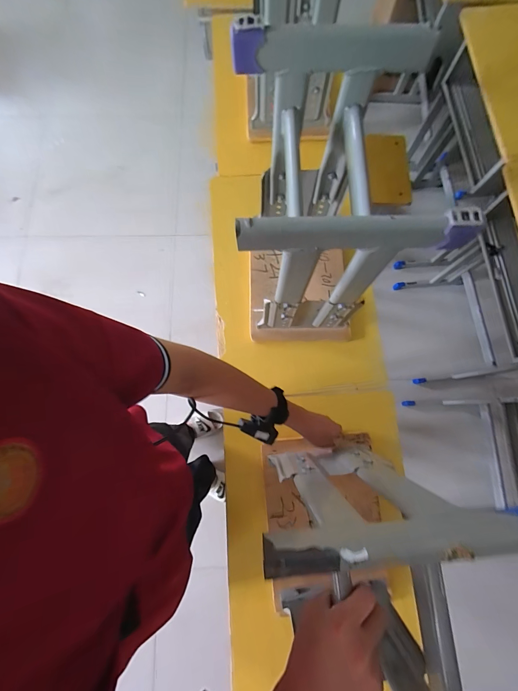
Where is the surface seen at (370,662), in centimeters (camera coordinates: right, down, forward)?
(10.4, 29.4, 27.3)

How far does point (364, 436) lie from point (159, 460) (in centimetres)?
41.8

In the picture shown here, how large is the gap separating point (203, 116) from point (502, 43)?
112.8 centimetres

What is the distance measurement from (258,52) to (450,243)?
0.336 m

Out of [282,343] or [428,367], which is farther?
[428,367]

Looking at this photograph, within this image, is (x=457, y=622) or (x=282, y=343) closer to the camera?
(x=282, y=343)

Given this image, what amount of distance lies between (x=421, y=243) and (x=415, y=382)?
1.131 m

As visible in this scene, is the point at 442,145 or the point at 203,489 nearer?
the point at 203,489

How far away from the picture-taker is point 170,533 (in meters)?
0.428

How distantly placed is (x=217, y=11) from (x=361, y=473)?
1286 millimetres

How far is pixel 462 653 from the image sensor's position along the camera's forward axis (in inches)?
45.86

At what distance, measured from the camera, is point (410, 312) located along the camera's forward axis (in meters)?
1.430

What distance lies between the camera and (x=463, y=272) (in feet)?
4.213

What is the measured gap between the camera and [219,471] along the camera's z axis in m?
1.240

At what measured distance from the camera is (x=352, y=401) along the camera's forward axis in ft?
2.202

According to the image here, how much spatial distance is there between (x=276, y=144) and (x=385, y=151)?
3.018 feet

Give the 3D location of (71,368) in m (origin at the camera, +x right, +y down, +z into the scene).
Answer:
(-0.142, 0.017, 0.223)

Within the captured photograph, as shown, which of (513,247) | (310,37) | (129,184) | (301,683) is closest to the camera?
(301,683)

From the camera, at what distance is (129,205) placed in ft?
5.619

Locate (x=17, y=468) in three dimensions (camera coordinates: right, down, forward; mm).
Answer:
(-150, 76, 183)

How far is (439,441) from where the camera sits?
1.266m

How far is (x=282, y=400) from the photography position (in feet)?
1.624

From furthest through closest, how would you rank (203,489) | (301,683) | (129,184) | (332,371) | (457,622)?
(129,184)
(457,622)
(203,489)
(332,371)
(301,683)
